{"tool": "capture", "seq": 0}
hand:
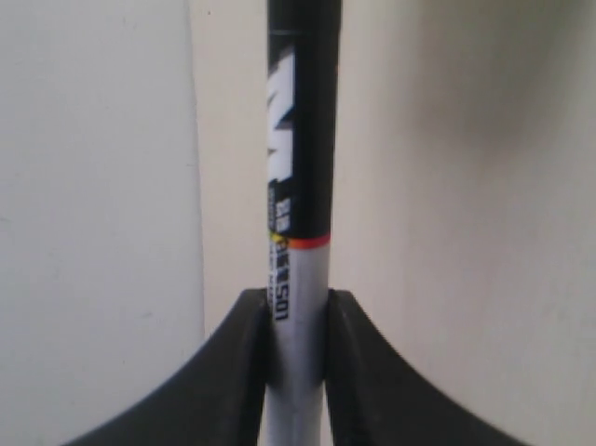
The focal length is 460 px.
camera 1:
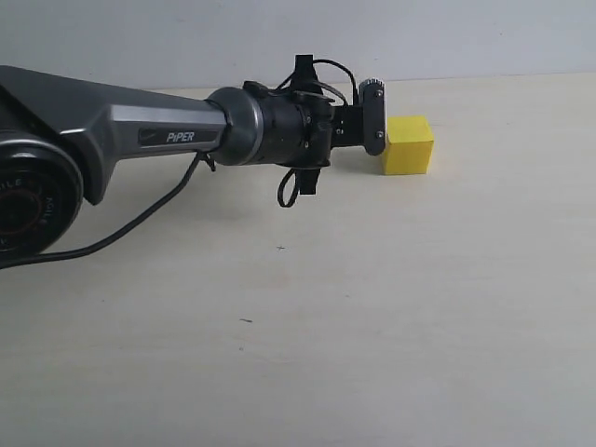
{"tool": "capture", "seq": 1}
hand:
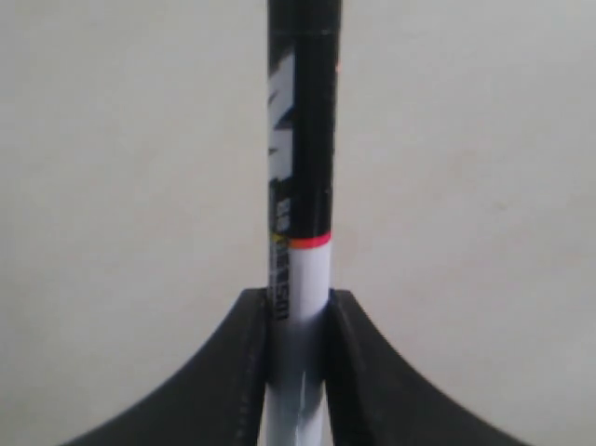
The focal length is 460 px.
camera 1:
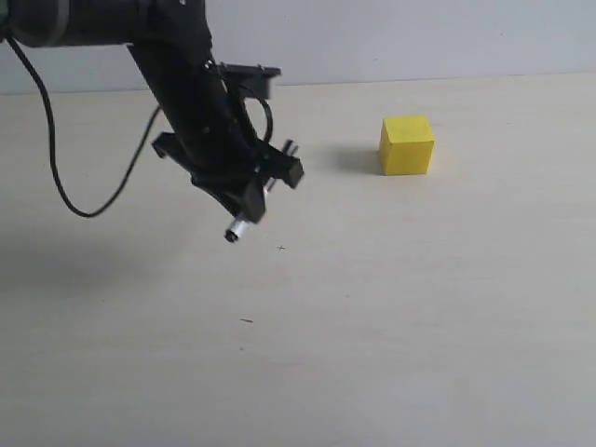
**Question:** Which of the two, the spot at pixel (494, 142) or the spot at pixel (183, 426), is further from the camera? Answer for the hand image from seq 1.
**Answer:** spot at pixel (494, 142)

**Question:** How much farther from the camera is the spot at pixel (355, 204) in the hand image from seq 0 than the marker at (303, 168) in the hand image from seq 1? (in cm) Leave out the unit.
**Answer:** 10.8

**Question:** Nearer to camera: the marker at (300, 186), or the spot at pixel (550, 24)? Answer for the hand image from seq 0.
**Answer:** marker at (300, 186)

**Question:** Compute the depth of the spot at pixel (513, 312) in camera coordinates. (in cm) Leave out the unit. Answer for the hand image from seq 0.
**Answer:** 14.9

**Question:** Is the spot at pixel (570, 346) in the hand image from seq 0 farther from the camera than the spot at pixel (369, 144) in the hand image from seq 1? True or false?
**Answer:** False

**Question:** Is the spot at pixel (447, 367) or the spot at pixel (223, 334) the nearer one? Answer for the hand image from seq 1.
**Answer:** spot at pixel (223, 334)

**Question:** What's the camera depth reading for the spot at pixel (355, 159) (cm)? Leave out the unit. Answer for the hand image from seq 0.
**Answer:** 20.2

